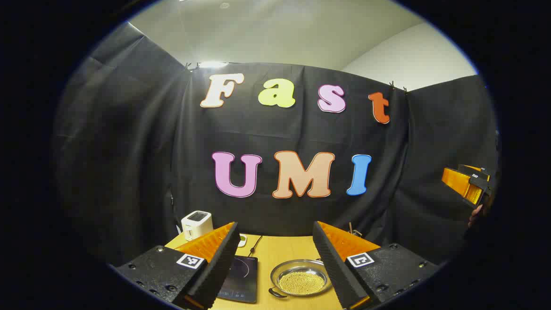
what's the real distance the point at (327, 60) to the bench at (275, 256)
223.4 cm.
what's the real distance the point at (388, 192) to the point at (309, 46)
182.6 cm.
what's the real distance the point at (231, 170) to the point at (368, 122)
91.4 cm.
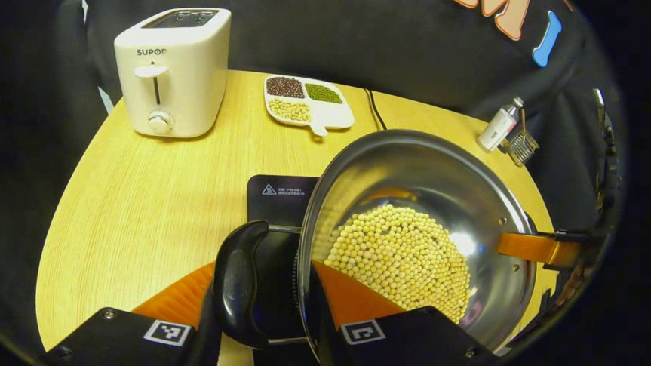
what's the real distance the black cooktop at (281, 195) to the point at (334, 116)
21.2 cm.
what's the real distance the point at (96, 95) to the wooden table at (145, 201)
39.7 cm.
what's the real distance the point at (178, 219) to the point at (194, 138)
13.0 cm.
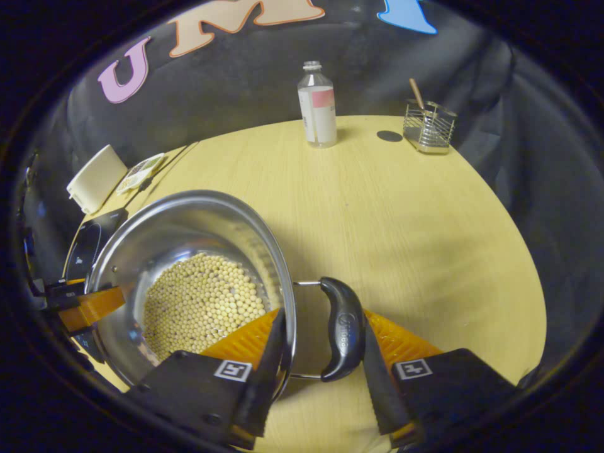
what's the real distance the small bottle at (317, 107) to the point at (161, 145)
53.8 cm.
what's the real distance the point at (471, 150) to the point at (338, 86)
50.4 cm.
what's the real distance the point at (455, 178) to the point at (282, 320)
35.6 cm.
